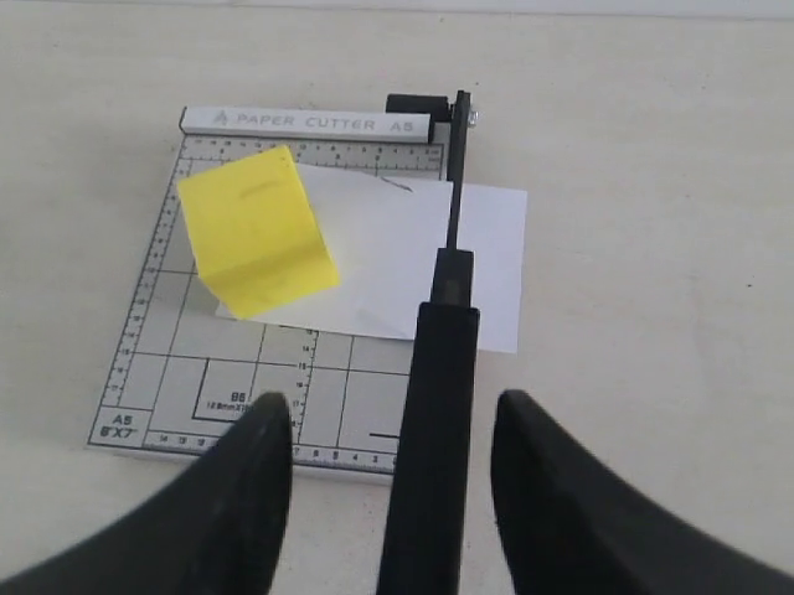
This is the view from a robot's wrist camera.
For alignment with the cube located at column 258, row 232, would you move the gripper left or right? Left
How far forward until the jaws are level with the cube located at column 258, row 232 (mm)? 187 mm
